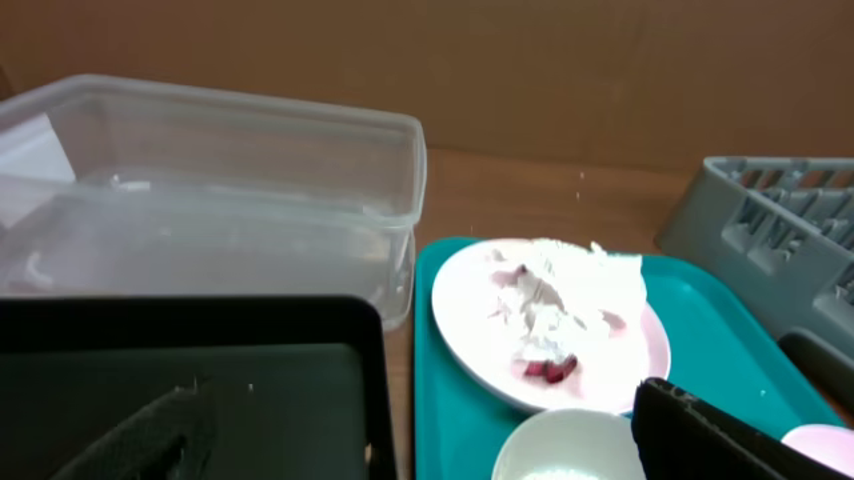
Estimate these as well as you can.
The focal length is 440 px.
1. Give the distance from the end effector fingertips to the plate at 627,367. A rough figure will do.
11 in
